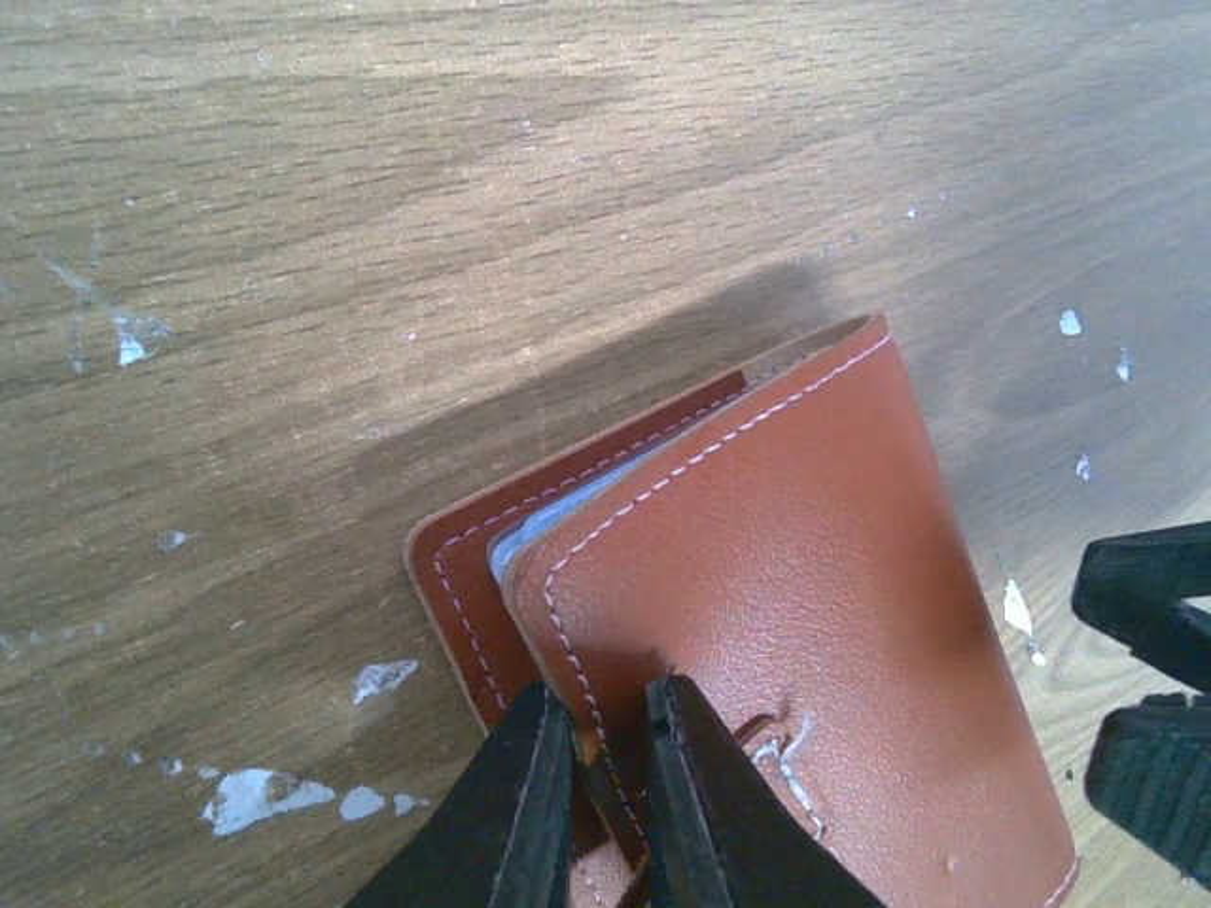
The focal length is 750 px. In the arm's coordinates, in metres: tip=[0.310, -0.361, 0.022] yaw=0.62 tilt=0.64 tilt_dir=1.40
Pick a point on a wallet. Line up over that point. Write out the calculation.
Wallet: at (776, 557)
Where the gripper would land: (608, 728)
Gap right in the image ≈ 0.021 m
Gap up in the image ≈ 0.021 m
Image right, in the arm's axes = (cos(yaw), sin(yaw)) = (cos(0.62), sin(0.62)) = (0.814, 0.581)
Image up, in the arm's axes = (-sin(yaw), cos(yaw)) = (-0.581, 0.814)
Move = gap right × image right + gap up × image up = 0.021 × (0.814, 0.581) + 0.021 × (-0.581, 0.814) = (0.005, 0.029) m
Goal = tip + move = (0.310, -0.361) + (0.005, 0.029) = (0.315, -0.332) m
Distance to move = √(0.005² + 0.029²) = 0.029 m
Already lined up (within 0.02 m)? 0.029 ≥ 0.02, so no
